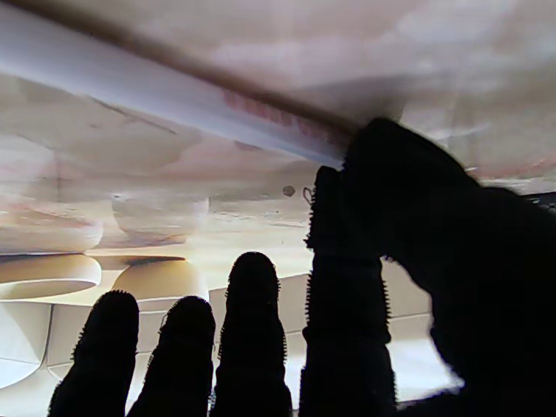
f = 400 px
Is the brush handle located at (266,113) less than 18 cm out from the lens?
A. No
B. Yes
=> B.
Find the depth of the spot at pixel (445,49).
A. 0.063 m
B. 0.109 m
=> A.
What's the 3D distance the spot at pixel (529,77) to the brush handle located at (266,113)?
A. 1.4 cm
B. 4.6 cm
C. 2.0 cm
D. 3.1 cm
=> B.
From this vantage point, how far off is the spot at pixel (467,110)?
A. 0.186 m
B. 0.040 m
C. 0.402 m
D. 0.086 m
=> D.
